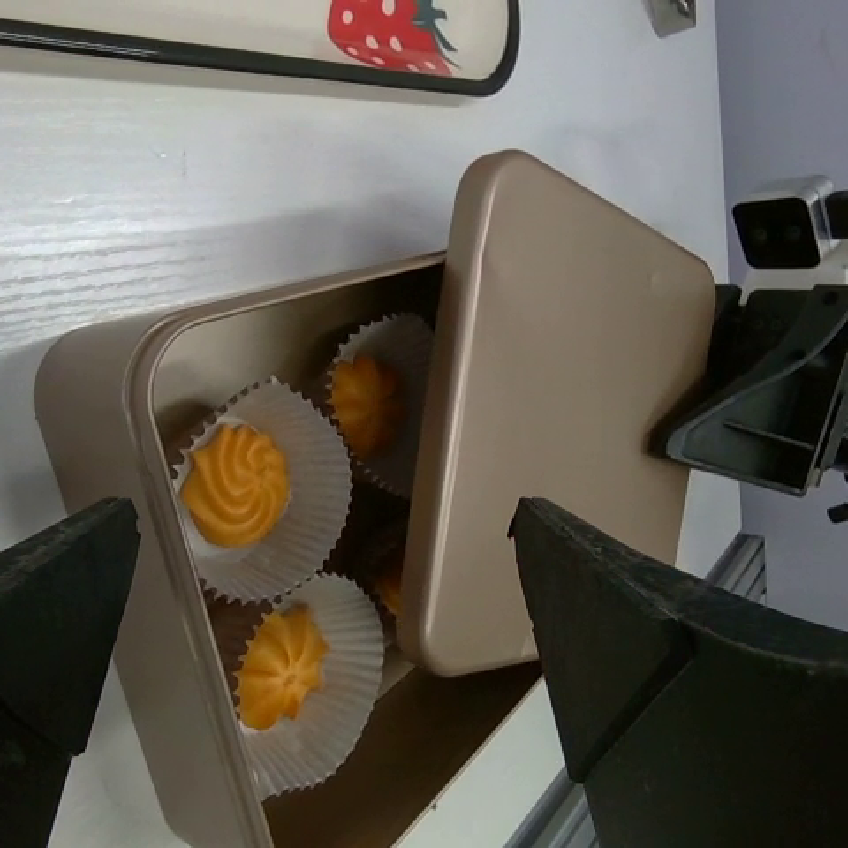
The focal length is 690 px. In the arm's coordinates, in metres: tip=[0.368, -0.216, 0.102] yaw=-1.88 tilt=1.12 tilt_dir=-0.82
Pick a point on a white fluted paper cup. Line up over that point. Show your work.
White fluted paper cup: pixel (313, 516)
Spot straight below the gripper: (122, 490)
Gap right in the image ≈ 0.067 m
Gap up in the image ≈ -0.013 m
Image right, in the arm's axes = (cos(yaw), sin(yaw)) = (cos(-1.88), sin(-1.88)) = (-0.304, -0.953)
Image up, in the arm's axes = (-sin(yaw), cos(yaw)) = (0.953, -0.304)
Move = gap right · image right + gap up · image up = 0.067 · (-0.304, -0.953) + (-0.013) · (0.953, -0.304) = (-0.033, -0.060) m
Target = tip + move = (0.368, -0.216) + (-0.033, -0.060) = (0.335, -0.276) m
Length of the move = √((-0.033)² + (-0.060)²) = 0.068 m
Lined up before moving (within 0.02 m)? 0.068 ≥ 0.02, so no
